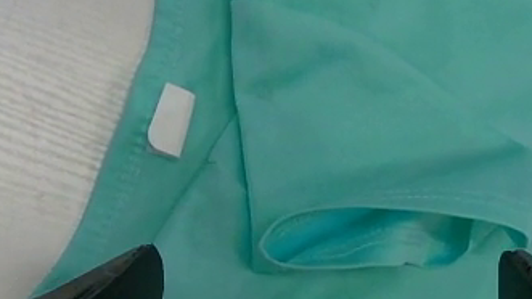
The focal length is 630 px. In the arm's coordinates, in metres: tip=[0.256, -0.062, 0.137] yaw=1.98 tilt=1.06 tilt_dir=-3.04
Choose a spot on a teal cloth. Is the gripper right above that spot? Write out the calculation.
Teal cloth: at (405, 119)
Where the gripper would land: (205, 253)
Error right in the picture ~ 0.092 m
Error up in the picture ~ 0.063 m
Picture right, in the arm's axes = (cos(yaw), sin(yaw)) = (cos(1.98), sin(1.98)) = (-0.398, 0.917)
Picture up, in the arm's axes = (-sin(yaw), cos(yaw)) = (-0.917, -0.398)
Move = error right * picture right + error up * picture up = 0.092 * (-0.398, 0.917) + 0.063 * (-0.917, -0.398) = (-0.094, 0.059) m
Goal = tip + move = (0.256, -0.062) + (-0.094, 0.059) = (0.162, -0.003) m
Distance to move = sqrt((-0.094)**2 + 0.059**2) = 0.111 m
Lined up (within 0.02 m)? 0.111 >= 0.02, so no
